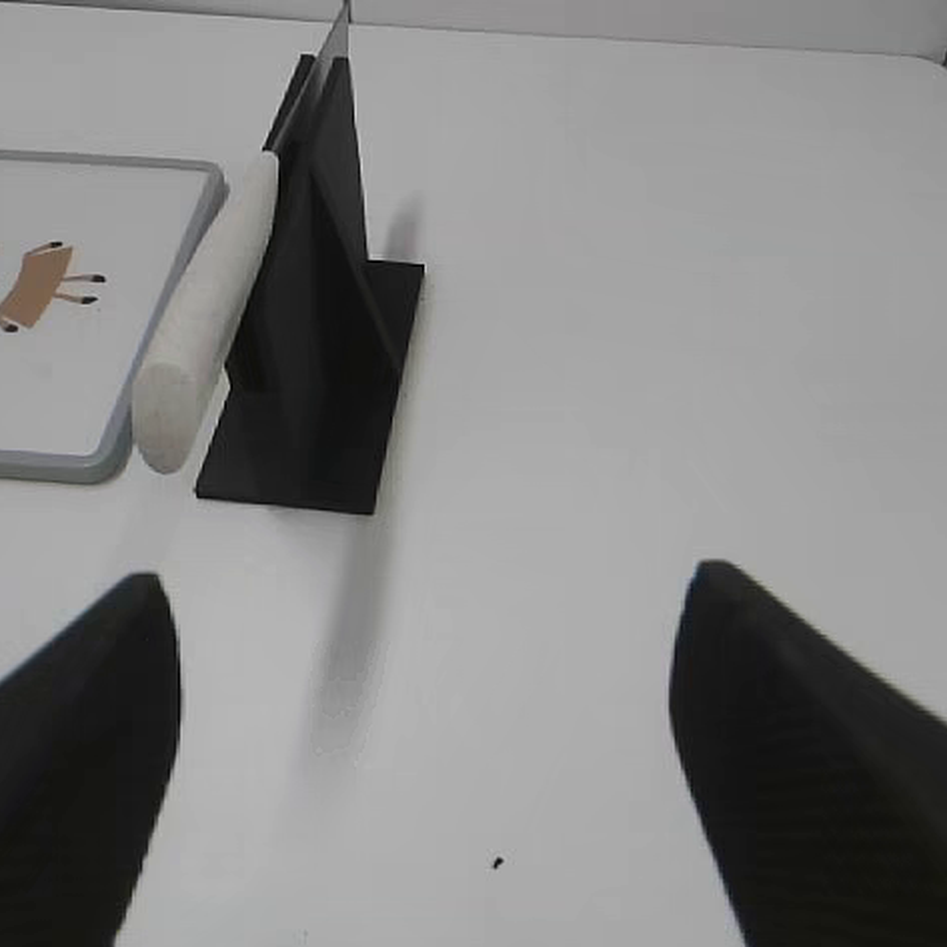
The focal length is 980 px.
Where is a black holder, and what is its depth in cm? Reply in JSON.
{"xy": [323, 339], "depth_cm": 40.7}
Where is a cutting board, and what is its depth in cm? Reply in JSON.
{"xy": [39, 265], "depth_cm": 50.1}
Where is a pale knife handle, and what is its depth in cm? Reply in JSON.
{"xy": [193, 339], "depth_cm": 27.2}
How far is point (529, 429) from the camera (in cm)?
43.8
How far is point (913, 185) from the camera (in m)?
0.541
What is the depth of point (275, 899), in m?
0.320
